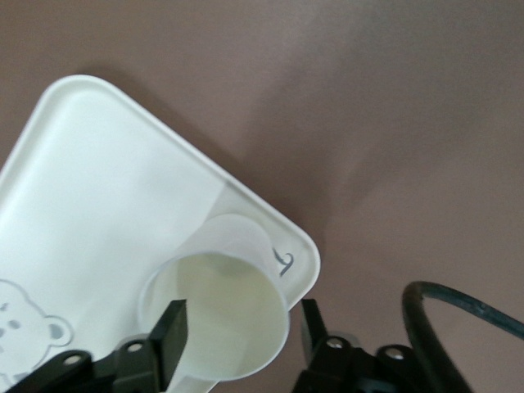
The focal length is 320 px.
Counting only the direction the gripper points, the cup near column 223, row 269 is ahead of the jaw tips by 7 centimetres.
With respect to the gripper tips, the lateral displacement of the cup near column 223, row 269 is 2 centimetres left.
